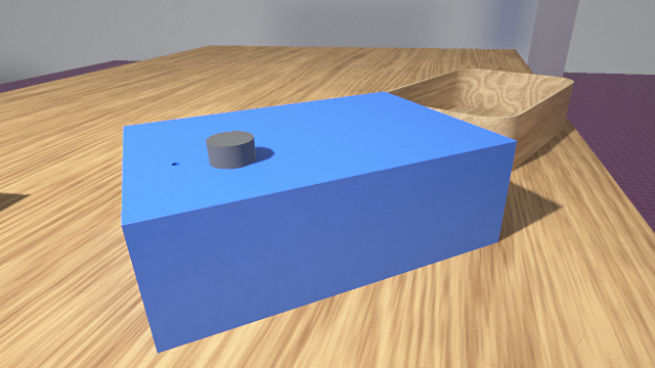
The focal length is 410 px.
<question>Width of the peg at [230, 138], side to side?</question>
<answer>0.9 in.</answer>
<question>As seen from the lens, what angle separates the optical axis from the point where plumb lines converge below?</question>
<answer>65°.</answer>
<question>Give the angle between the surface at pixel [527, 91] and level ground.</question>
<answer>90°.</answer>
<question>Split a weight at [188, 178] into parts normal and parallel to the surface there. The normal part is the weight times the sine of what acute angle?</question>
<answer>90°.</answer>
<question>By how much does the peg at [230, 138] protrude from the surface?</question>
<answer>0.5 in.</answer>
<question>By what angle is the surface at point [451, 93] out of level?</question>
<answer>90°.</answer>
